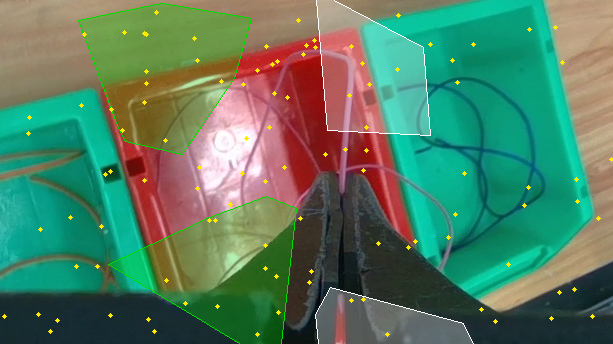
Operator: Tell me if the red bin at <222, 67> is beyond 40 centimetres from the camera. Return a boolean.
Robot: False
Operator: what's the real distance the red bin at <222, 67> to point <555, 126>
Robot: Roughly 19.8 centimetres.
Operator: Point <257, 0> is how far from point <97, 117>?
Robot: Best guess: 14.0 centimetres.
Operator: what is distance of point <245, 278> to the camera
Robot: Its depth is about 8.5 centimetres.
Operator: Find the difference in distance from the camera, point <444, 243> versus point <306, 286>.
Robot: That's about 30.8 centimetres.
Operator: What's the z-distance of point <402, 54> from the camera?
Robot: Around 37.3 centimetres.
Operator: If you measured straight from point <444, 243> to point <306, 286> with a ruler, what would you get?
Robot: Best guess: 32.4 centimetres.
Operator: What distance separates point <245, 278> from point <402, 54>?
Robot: I get 31.1 centimetres.
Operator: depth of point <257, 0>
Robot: Estimated at 33.8 centimetres.
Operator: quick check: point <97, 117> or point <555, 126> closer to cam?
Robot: Point <97, 117> is closest.
